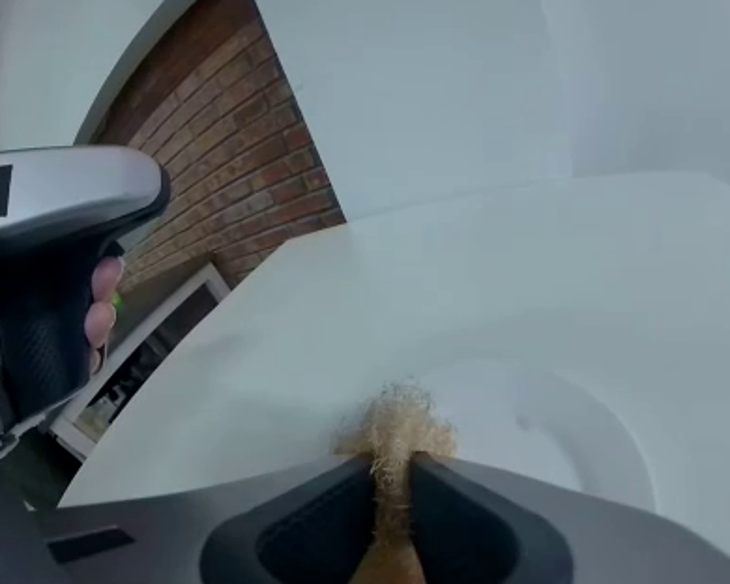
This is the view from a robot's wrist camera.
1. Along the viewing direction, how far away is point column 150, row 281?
45.8 inches
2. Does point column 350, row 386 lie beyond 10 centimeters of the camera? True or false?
true
